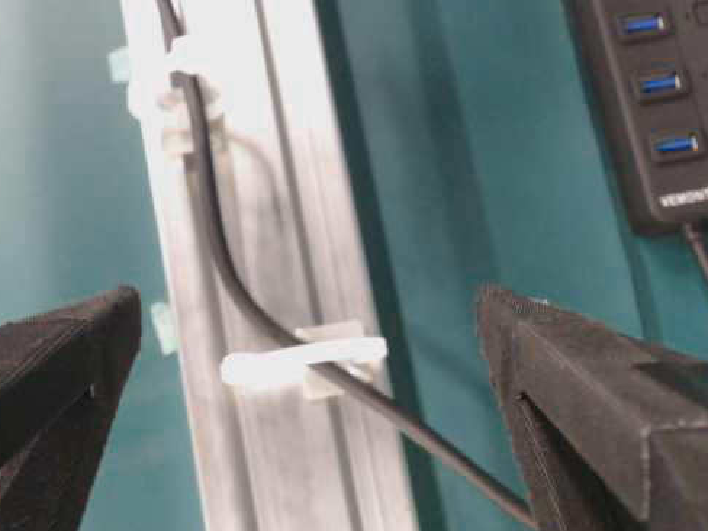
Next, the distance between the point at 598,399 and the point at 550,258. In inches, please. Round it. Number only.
8
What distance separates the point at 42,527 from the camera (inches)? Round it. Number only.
5
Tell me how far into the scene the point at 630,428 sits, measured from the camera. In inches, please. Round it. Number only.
4
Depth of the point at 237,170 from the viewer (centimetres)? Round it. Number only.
29
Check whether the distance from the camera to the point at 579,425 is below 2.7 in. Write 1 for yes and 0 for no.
0
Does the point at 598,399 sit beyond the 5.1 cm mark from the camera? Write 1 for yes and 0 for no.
1
